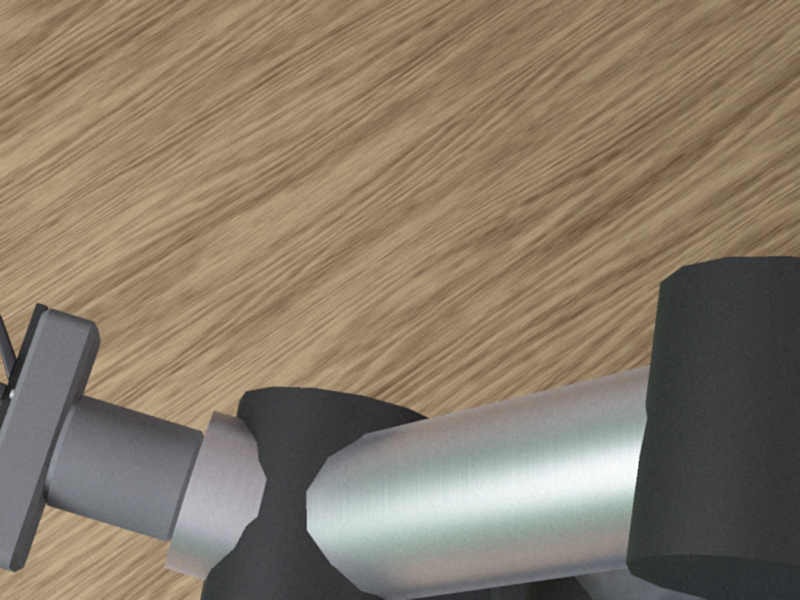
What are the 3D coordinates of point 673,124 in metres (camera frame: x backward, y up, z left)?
(-2.152, 0.218, -0.340)

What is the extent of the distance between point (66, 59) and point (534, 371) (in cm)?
71.0

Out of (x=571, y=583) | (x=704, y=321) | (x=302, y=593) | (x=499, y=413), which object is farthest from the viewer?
(x=571, y=583)

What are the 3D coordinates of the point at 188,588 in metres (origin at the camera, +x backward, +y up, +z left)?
(-1.978, -0.330, 0.242)

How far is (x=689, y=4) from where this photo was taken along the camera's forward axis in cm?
220.2

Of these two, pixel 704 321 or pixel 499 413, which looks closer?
pixel 704 321

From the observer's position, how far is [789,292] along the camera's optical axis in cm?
65.3

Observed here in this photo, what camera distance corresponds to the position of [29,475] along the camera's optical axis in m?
0.84

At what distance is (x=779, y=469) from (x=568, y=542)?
0.12 meters

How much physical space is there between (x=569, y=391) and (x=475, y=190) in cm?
139.6

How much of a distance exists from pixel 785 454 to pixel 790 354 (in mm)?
38

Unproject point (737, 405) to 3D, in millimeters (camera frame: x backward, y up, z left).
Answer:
(-646, -39, -126)

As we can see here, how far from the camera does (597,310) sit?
2078 millimetres

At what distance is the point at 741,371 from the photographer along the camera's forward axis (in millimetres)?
650

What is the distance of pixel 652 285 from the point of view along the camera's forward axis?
2.09 m

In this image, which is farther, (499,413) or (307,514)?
(307,514)

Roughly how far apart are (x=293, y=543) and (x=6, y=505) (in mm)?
142

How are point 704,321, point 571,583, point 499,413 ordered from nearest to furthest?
point 704,321
point 499,413
point 571,583

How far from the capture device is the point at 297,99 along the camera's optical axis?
216.4cm

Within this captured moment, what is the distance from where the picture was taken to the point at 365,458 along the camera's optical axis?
81.0cm

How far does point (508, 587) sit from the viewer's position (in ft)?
3.56

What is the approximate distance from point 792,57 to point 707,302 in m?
1.59
